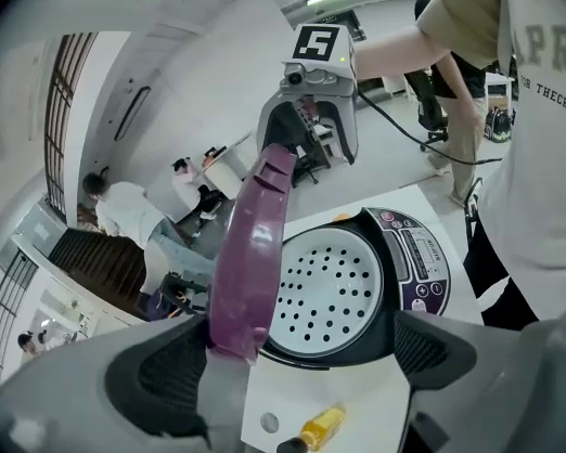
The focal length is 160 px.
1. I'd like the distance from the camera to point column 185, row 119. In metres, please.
Looks like 2.304 m.
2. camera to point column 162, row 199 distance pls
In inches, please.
I'd say 138.1 in.
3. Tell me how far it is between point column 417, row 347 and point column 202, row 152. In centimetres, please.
My estimate is 339.7 cm.
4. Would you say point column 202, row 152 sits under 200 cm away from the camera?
Nope.
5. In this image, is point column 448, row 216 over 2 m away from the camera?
Nope.
